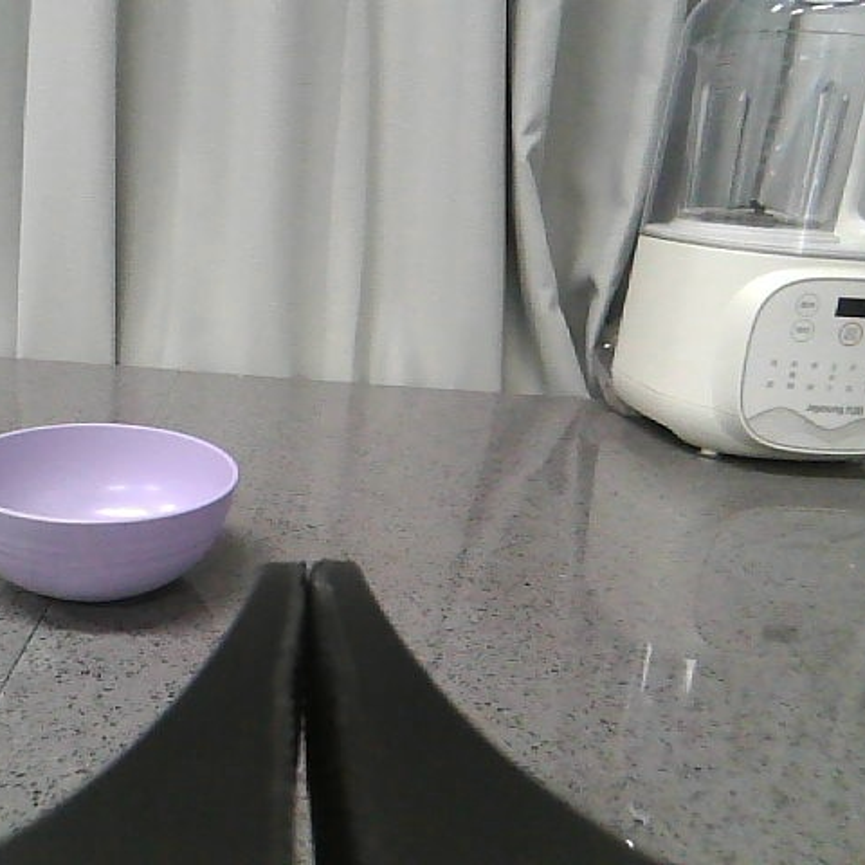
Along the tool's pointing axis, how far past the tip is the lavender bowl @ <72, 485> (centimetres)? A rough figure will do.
Approx. 34 centimetres.

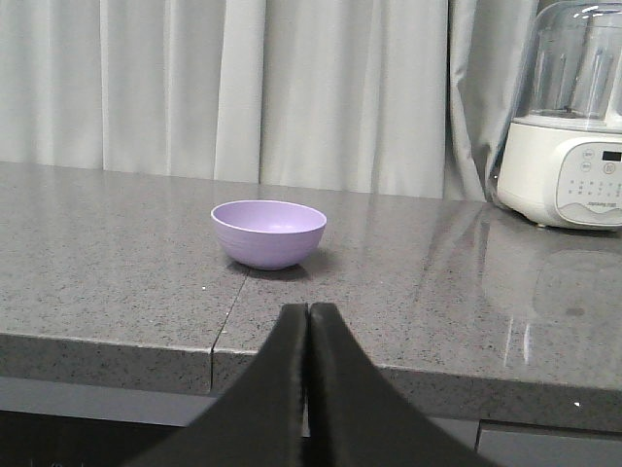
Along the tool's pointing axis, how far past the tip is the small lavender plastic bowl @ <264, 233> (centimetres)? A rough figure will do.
Approx. 36 centimetres.

